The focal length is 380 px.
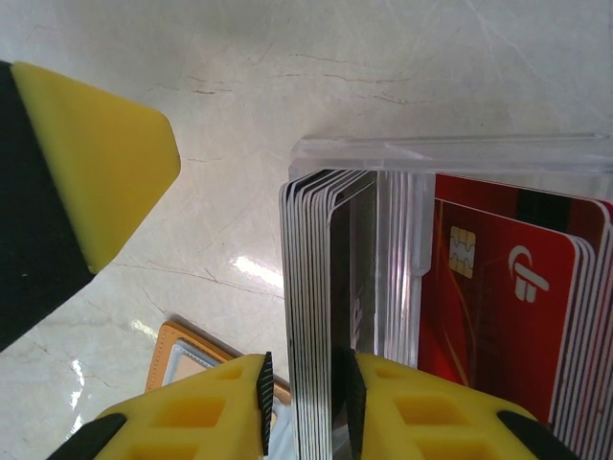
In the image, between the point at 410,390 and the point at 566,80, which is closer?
the point at 410,390

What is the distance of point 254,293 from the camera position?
16.5 cm

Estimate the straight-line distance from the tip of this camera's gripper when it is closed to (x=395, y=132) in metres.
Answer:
0.08

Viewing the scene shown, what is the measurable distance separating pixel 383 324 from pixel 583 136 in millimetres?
87

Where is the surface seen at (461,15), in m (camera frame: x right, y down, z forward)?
(0.047, -0.064, 0.110)

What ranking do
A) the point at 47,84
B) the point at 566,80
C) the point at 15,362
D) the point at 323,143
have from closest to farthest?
the point at 47,84 → the point at 566,80 → the point at 323,143 → the point at 15,362

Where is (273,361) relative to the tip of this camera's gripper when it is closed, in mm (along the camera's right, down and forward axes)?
(-14, 24, 79)

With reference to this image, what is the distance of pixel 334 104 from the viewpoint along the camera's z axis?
0.427 ft

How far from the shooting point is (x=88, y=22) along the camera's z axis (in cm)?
15.7

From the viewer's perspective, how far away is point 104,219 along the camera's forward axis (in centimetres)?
6.8

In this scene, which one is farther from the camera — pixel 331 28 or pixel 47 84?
pixel 331 28

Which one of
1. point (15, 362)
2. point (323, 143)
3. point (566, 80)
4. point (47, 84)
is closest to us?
point (47, 84)

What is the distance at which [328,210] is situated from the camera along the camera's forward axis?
3.15 inches

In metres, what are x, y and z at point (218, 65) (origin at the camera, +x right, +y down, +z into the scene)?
(-0.031, -0.063, 0.142)

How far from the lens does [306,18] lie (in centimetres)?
12.6

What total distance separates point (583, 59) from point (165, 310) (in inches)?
7.46

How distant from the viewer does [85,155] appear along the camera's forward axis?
0.211ft

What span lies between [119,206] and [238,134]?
0.270ft

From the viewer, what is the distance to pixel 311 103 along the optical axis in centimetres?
13.3

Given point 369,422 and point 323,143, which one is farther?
point 323,143

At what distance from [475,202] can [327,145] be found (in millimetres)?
54

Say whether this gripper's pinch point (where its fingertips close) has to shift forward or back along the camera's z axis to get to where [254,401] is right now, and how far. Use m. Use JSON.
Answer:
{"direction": "back", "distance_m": 0.022}

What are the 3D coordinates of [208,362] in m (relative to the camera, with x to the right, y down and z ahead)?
(-0.044, 0.062, 0.177)

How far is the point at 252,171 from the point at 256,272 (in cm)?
4.3

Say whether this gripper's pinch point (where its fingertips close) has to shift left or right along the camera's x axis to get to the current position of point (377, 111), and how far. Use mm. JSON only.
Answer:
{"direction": "right", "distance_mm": 24}

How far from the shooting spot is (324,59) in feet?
0.42

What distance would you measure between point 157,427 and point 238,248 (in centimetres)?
10.4
